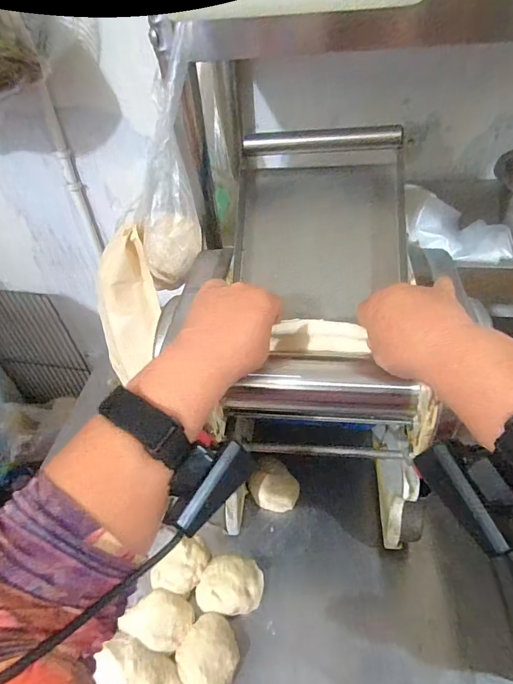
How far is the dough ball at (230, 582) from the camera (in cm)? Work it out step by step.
Edges: (196, 586), (264, 585)
Physical size ~ 8.9 cm
Apparent size = sqrt((264 - 196)**2 + (586 - 585)**2) = 68 px
Focal length ~ 410 px
Depth = focal length * physical size / apparent size = 410 * 8.9 / 68 = 53.7 cm
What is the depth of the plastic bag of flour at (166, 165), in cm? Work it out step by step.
Edges: (173, 36), (187, 275)
Physical size ~ 25.9 cm
Apparent size = sqrt((187 - 173)**2 + (275 - 36)**2) = 239 px
Depth = focal length * physical size / apparent size = 410 * 25.9 / 239 = 44.4 cm
